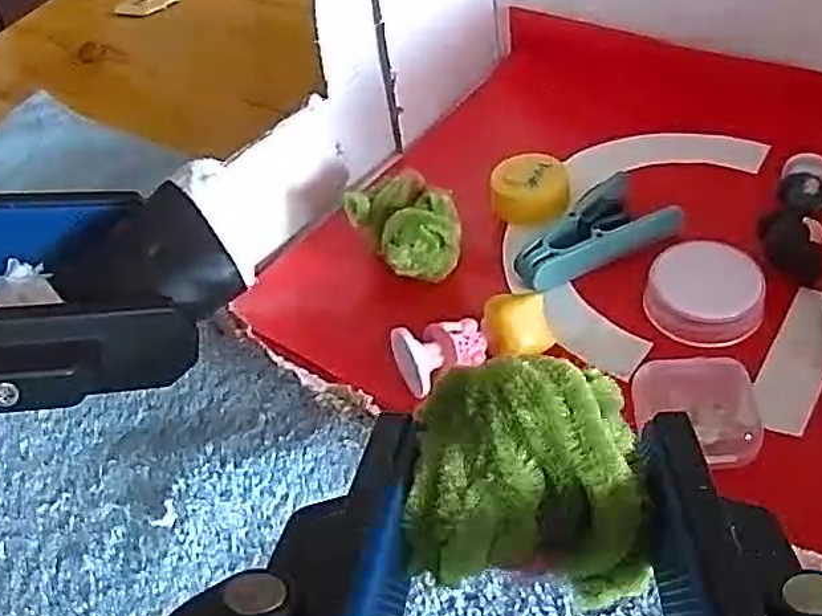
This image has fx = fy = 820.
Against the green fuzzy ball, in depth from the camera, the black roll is farther.
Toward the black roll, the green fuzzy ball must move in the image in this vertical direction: up.
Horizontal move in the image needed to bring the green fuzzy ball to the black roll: left.
